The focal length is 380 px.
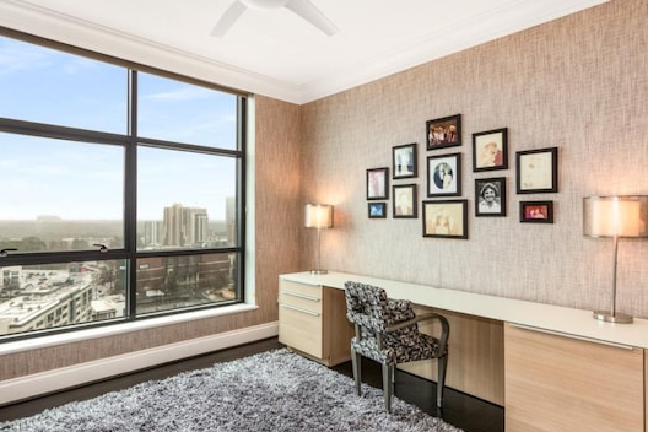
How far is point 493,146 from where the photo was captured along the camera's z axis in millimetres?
2888

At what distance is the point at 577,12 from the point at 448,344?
242 cm

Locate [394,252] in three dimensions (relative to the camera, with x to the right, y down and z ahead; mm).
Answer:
(628, 328, 3528)

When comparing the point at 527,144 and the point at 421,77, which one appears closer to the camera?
the point at 527,144

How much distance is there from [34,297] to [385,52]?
355 centimetres

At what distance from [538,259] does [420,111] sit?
1490 millimetres

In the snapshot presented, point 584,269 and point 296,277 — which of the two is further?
point 296,277

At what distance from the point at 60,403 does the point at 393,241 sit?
2868 millimetres

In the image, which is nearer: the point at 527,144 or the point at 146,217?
the point at 527,144

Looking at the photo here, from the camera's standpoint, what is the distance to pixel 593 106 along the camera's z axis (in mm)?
2476

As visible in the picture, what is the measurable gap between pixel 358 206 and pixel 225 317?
1743 mm

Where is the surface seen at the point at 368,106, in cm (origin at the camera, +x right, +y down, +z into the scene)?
(42, -106, 374)

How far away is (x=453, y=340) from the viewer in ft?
10.1

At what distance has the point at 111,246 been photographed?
3197 millimetres

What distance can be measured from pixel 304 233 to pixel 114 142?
7.14 feet

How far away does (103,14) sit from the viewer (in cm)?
272

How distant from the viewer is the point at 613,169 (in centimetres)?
242

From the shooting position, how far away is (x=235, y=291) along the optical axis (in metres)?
4.14

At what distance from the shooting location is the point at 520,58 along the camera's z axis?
109 inches

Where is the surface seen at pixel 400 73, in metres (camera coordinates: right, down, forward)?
(0.67, -1.27, 3.49)

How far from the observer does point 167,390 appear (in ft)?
9.07
